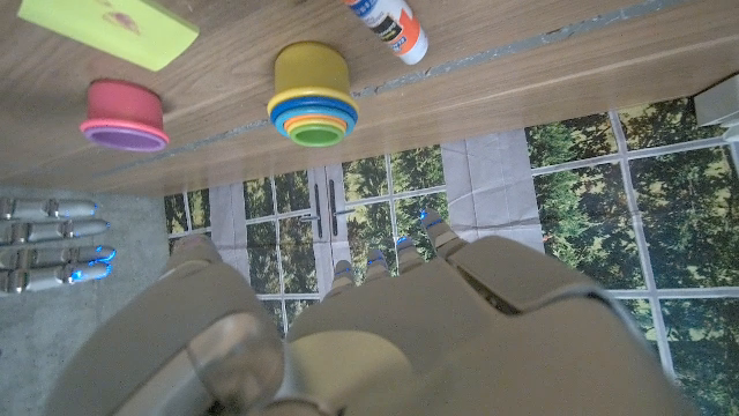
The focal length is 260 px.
Next: depth of pixel (x=338, y=179) minus depth of pixel (x=364, y=65).

35.9 centimetres.

camera to pixel (x=619, y=82) distance pls

32.4 centimetres.

please estimate depth for pixel (x=448, y=108)

36.2 centimetres.

